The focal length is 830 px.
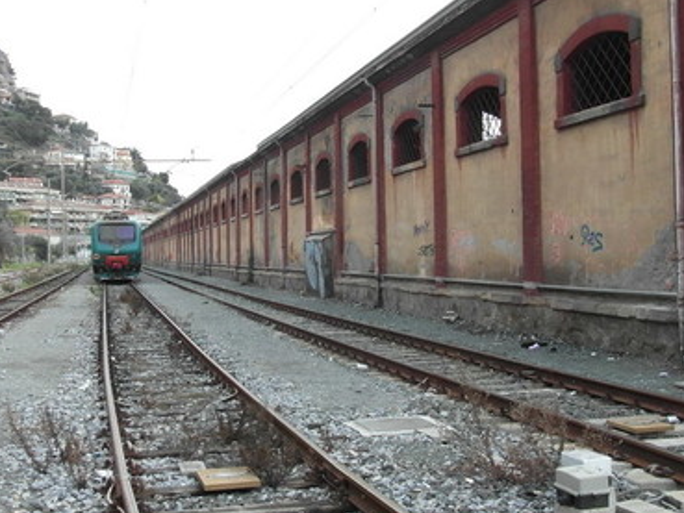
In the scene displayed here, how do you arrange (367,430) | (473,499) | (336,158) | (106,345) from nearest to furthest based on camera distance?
(473,499), (367,430), (106,345), (336,158)

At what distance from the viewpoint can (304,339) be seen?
14507mm

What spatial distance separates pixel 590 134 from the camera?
40.2ft

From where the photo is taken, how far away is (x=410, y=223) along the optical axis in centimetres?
1904

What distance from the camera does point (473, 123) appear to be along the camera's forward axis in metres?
16.6

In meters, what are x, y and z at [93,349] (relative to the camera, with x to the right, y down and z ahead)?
(-4.17, 1.55, 14.05)

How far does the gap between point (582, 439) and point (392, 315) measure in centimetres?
1275

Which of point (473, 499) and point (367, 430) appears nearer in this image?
point (473, 499)

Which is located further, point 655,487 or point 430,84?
point 430,84

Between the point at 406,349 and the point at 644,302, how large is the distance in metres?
3.63

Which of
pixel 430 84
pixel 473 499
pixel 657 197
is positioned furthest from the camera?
pixel 430 84

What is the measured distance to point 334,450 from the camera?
642 centimetres

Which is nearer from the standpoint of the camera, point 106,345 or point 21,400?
point 21,400

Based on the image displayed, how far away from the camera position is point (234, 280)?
133ft

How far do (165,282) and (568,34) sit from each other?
32.6 meters

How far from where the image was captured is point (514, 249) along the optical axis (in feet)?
47.6

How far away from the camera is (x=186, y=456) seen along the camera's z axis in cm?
644

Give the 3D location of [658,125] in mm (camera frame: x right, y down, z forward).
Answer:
(4093, -1705, 10753)

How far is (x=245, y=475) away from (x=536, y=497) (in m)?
1.91

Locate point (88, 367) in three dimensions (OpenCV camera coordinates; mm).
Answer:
(-3581, 1561, 11813)

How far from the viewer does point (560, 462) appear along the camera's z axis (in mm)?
5052

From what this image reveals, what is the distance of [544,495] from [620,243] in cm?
710

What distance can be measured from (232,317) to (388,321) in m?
4.08
